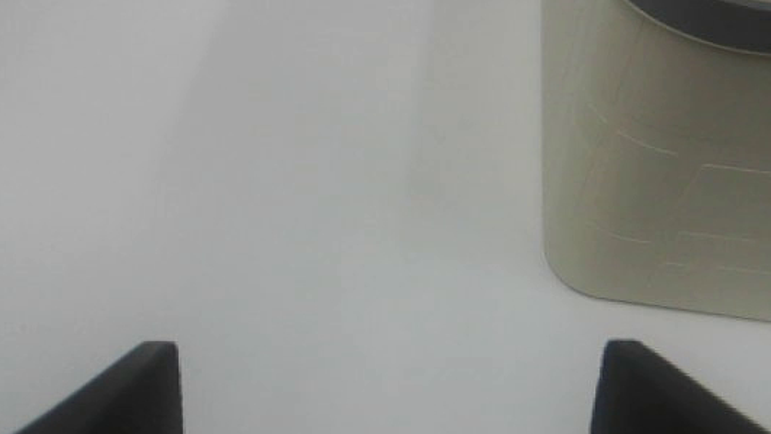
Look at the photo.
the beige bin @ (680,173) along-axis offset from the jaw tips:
20.6 cm
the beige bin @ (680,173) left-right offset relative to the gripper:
13.5 cm right
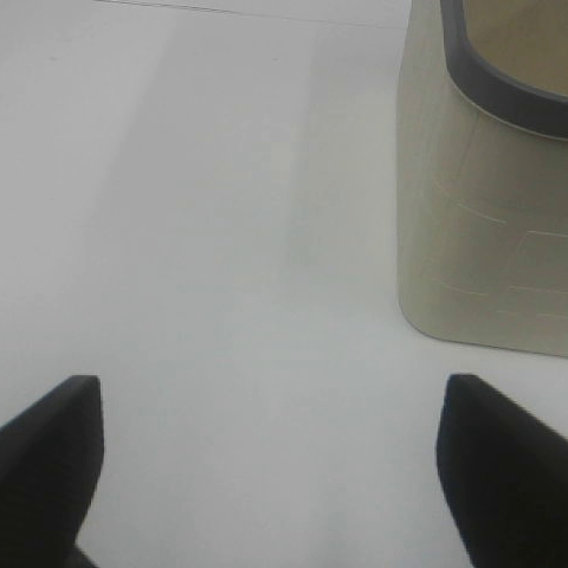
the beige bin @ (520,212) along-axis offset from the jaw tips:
19.4 cm
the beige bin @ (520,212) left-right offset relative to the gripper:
13.3 cm right
